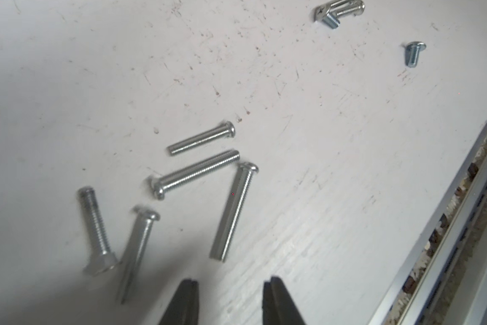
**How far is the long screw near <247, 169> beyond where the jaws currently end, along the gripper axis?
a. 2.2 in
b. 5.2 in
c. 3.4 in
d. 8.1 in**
a

